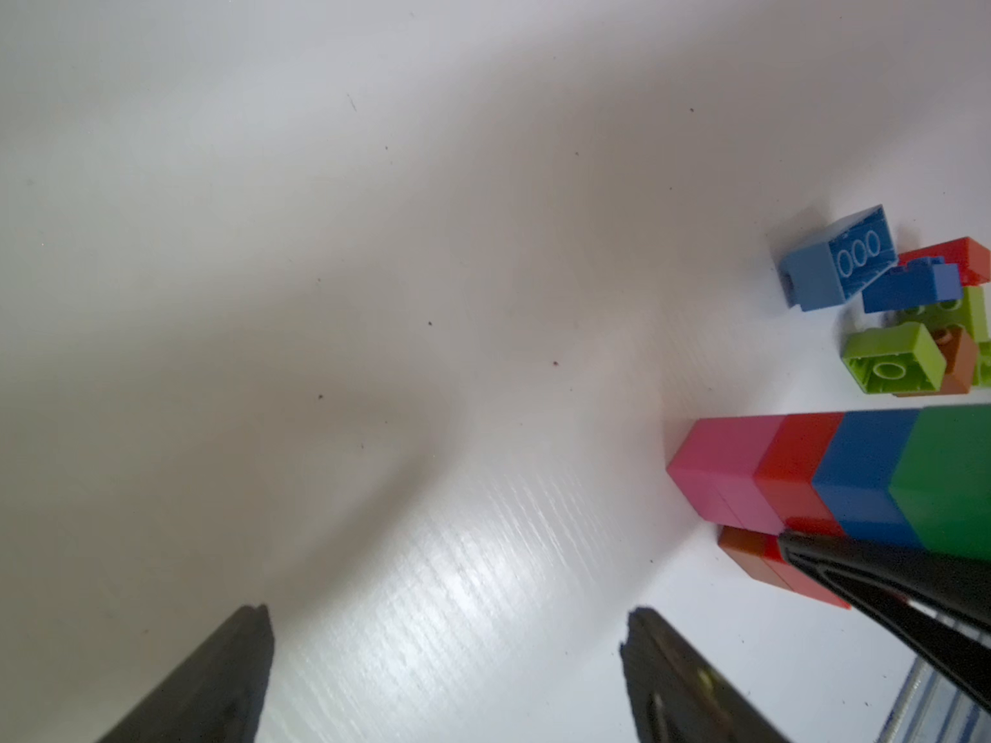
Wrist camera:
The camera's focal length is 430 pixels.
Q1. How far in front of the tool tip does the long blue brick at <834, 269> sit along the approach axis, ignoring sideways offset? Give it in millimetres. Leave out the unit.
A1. 148

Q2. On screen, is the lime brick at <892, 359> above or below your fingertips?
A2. above

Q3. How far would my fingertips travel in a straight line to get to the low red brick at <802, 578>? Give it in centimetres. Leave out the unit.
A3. 15.5

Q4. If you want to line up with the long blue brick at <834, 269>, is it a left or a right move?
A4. right

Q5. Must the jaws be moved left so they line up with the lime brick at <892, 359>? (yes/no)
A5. no

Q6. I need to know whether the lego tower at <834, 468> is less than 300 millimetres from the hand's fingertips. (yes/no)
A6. yes

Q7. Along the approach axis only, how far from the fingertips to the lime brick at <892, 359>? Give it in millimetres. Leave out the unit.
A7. 152

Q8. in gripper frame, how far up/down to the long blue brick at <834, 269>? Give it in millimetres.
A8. up 41

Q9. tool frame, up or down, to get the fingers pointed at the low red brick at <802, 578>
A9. down

